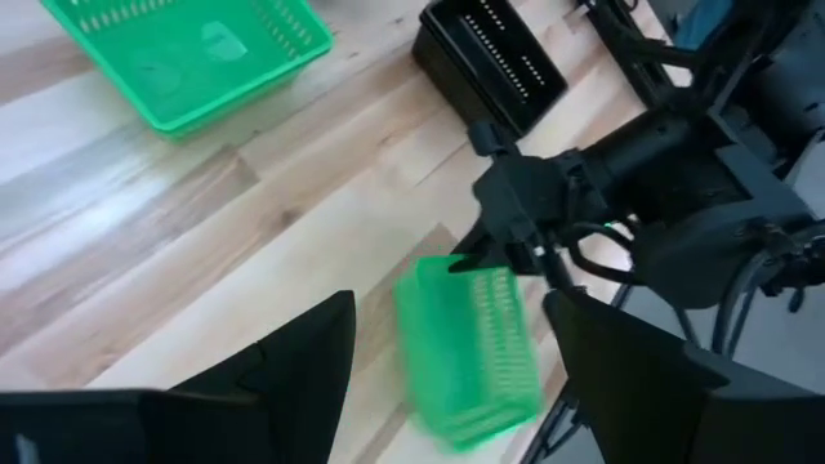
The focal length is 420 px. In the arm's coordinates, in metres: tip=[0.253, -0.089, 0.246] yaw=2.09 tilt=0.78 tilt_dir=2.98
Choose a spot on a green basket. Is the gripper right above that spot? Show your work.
Green basket: pixel (473, 388)
Spot straight below the gripper: (256, 325)
Offset right in the picture ~ 0.201 m
Offset up in the picture ~ -0.060 m
Picture right, in the arm's axes = (cos(yaw), sin(yaw)) = (cos(2.09), sin(2.09)) = (-0.496, 0.868)
Picture up, in the arm's axes = (-sin(yaw), cos(yaw)) = (-0.868, -0.496)
Move = offset right * picture right + offset up * picture up = 0.201 * (-0.496, 0.868) + (-0.060) * (-0.868, -0.496) = (-0.048, 0.204) m
Target = tip + move = (0.253, -0.089) + (-0.048, 0.204) = (0.205, 0.115) m
Length of the move = sqrt((-0.048)**2 + 0.204**2) = 0.210 m
Lined up (within 0.02 m)? 0.210 >= 0.02, so no
